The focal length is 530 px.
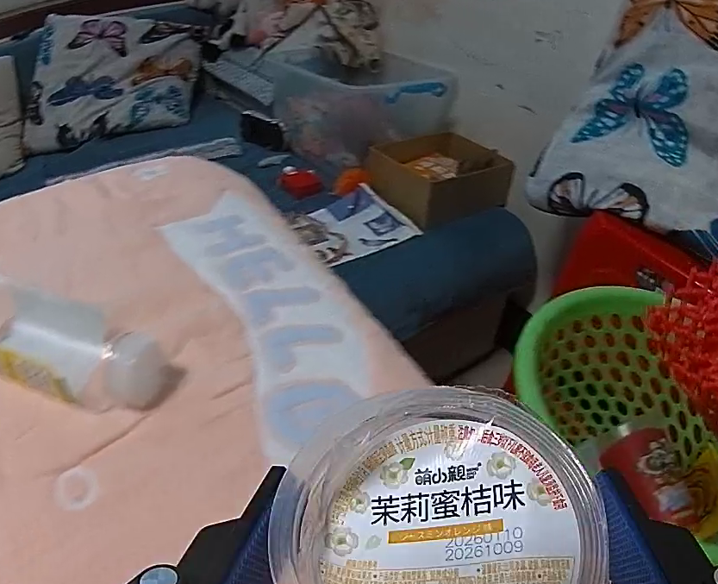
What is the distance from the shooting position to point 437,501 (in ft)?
0.33

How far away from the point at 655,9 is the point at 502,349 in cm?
87.0

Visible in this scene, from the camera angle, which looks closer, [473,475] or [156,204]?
[473,475]

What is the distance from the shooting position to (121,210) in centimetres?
47.8

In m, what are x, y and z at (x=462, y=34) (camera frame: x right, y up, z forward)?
(0.224, 0.616, 1.143)

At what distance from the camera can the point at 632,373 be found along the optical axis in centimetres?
45.8

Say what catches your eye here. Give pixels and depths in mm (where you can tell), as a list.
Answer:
- clear plastic cup (442, 548)
- pink quilt (10, 444): 259 mm
- clear bottle (65, 350)
- red wrapper (658, 472): 390 mm

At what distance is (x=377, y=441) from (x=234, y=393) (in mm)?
211

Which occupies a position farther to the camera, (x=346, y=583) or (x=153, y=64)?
(x=153, y=64)

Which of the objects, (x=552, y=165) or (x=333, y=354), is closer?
(x=333, y=354)

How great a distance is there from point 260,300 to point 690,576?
0.34 meters

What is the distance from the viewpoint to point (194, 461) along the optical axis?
265 mm

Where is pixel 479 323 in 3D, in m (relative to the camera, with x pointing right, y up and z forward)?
(0.259, -0.068, 1.121)

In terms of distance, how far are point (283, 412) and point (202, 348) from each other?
78 mm

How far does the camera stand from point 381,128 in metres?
1.17

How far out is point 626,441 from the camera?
0.42 m

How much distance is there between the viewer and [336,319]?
369mm

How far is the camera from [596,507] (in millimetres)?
93
